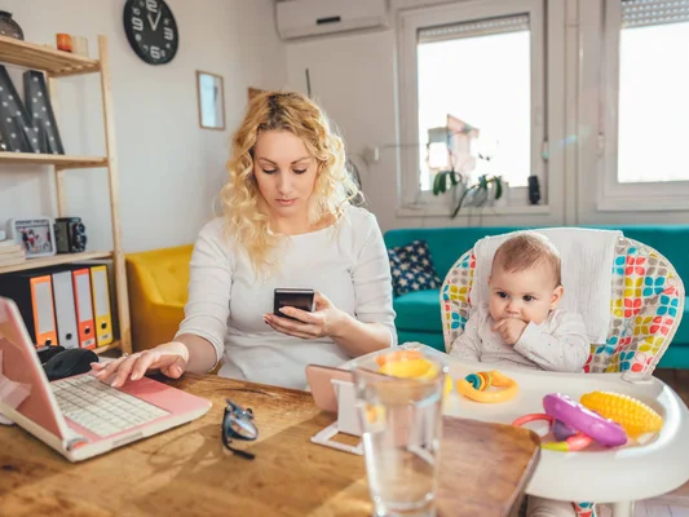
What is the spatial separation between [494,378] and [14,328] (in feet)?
2.64

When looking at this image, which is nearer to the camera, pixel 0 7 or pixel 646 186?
pixel 0 7

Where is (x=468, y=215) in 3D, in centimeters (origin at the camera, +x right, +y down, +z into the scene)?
(83, -29, 385)

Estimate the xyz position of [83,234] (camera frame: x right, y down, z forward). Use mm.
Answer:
(-1077, -99, 2383)

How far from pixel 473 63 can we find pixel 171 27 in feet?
6.35

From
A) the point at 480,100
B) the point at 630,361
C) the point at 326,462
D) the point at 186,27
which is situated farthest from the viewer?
the point at 480,100

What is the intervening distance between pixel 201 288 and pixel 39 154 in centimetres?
115

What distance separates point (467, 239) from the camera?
3.52 meters

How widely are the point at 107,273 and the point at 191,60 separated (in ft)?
4.51

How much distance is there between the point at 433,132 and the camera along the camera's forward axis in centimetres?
394

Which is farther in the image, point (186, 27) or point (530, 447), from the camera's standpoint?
point (186, 27)

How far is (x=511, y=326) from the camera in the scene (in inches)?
52.9

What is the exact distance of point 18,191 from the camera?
7.63 ft

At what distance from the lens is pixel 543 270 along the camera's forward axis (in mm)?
1340

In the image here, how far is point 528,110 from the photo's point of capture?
370 cm

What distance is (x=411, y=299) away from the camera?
309 cm

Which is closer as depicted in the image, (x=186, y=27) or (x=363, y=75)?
(x=186, y=27)

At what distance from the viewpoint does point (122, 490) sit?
0.64 metres

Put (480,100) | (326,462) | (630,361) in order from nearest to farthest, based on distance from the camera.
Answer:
(326,462) < (630,361) < (480,100)

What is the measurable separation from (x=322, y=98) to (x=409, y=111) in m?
0.65

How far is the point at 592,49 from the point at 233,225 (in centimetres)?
291

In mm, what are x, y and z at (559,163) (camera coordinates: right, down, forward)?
(1340, -593, 3597)

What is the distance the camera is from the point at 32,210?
239 centimetres
